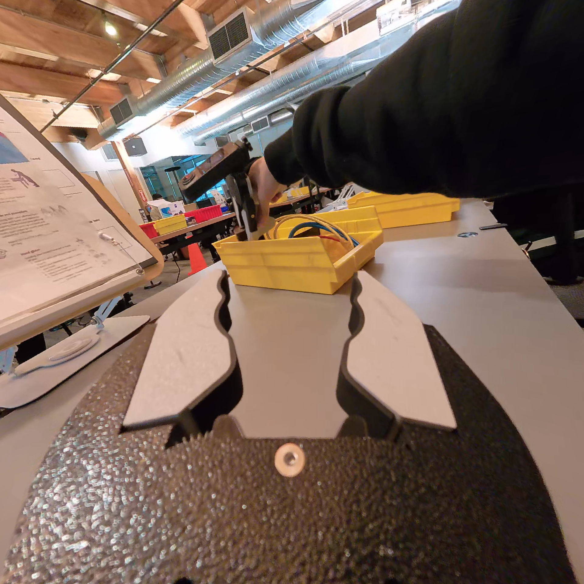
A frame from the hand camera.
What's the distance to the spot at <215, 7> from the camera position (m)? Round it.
3.56 m.
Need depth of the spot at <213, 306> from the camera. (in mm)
97 mm.
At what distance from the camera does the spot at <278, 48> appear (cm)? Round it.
438 cm.
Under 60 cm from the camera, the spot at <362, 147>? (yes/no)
Yes.
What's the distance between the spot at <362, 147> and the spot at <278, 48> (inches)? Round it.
231 in.
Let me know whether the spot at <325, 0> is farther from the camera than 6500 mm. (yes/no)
No.
